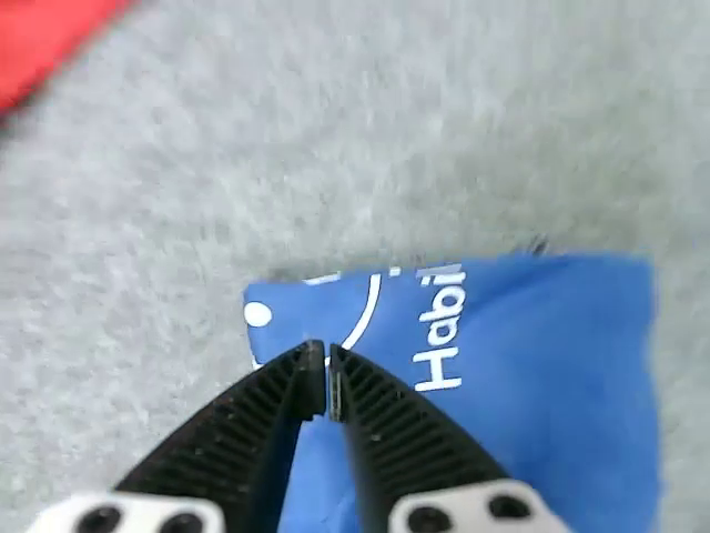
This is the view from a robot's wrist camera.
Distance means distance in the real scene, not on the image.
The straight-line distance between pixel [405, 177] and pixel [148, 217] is 11.4 centimetres.
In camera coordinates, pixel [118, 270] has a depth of 21.9 centimetres.
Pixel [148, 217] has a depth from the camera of 21.9 centimetres.
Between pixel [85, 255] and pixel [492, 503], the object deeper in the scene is pixel [85, 255].
